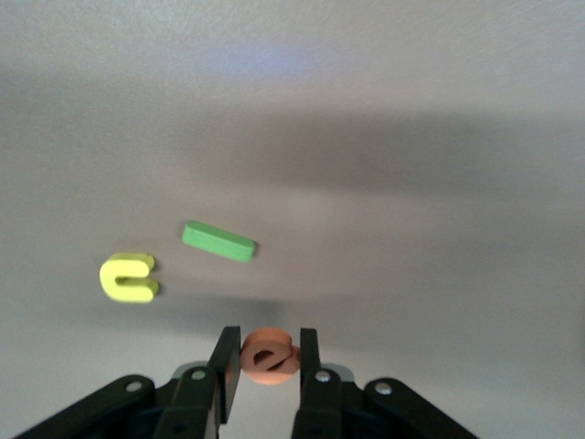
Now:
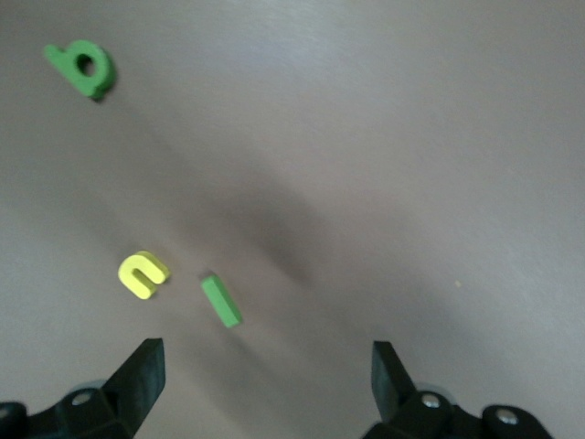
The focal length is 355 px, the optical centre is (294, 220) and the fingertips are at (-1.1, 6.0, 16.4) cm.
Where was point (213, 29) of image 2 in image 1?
out of view
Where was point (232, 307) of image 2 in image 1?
[234, 238]
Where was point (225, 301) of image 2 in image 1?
[221, 238]
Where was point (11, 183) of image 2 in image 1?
out of view
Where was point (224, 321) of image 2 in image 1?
[237, 258]
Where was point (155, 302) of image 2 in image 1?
[167, 295]
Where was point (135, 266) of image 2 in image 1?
[115, 275]
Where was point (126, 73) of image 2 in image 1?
out of view
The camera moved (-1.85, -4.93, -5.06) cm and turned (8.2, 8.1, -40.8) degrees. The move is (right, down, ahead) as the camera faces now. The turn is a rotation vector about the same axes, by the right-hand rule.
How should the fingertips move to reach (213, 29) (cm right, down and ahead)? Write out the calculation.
Same point in image 1: out of view, so can't triangulate
Depth by eye ≈ 17.8 cm
Right of the camera = (x - centre x) · depth / focal length = (213 - 294) · 17.8 / 355 = -4.1 cm
Down from the camera = (y - centre y) · depth / focal length = (29 - 220) · 17.8 / 355 = -9.6 cm
From the fingertips = (right, down, depth) - fingertips = (-4.1, -9.6, 17.8) - (-1.1, 6.0, 16.4) = (-3.0, -15.6, 1.4) cm
Would closing now pinch that exact spot? no
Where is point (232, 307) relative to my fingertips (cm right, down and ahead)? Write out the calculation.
Same point in image 1: (234, 238)
Lens distortion: small
With the camera's turn undone = (234, 238) rotated by (-8.2, -8.1, 40.8) degrees = (169, 223)
Disparity in y = 223 - 307 = -84 px
Pixels from centre = 223 - 220 = 3 px
Depth = (focal length · move down - pixels from centre · move ahead) / disparity = (355 · (-4.93) - 3 · (-5.06)) / (-84) = (-1750.15 - (-15.18)) / (-84) = -1734.97 / (-84) = 20.7 cm
Right of the camera = (x - centre x) · depth / focal length = (232 - 294) · 20.7 / 355 = -3.6 cm
Down from the camera = (y - centre y) · depth / focal length = (307 - 220) · 20.7 / 355 = 5.1 cm
From the fingertips = (right, down, depth) - fingertips = (-3.6, 5.1, 20.7) - (-1.1, 6.0, 16.4) = (-2.5, -0.9, 4.3) cm
Would closing now pinch that exact spot? no
